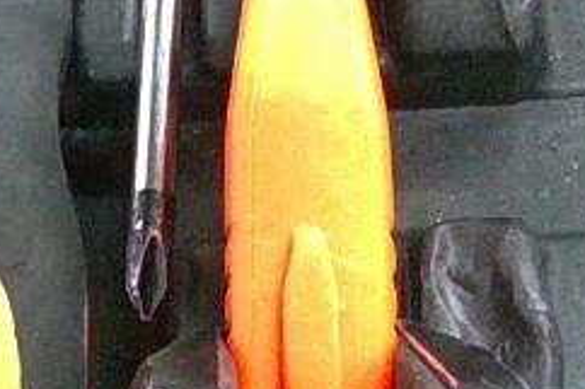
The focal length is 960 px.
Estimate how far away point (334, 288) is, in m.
0.090
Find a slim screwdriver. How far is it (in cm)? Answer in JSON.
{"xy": [310, 305], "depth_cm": 9.0}
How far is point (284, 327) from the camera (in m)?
0.090
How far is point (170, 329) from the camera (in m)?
0.112
